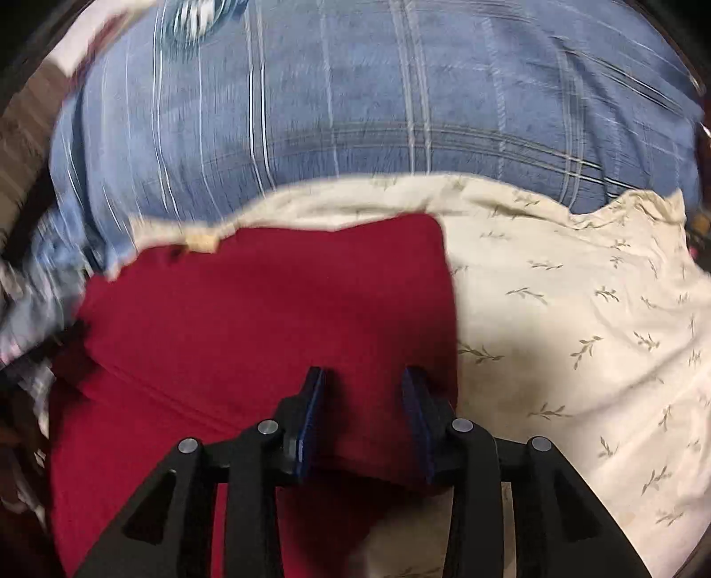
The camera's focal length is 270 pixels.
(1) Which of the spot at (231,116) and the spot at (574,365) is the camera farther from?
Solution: The spot at (231,116).
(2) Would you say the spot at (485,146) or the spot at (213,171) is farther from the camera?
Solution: The spot at (213,171).
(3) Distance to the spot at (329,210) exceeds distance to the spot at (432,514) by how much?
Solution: Around 0.155m.
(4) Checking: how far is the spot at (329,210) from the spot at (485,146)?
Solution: Around 0.156m.
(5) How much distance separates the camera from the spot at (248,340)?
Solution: Around 0.135m.
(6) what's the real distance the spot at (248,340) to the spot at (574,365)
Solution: Around 0.179m.
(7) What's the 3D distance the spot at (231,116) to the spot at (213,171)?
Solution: Around 0.065m.
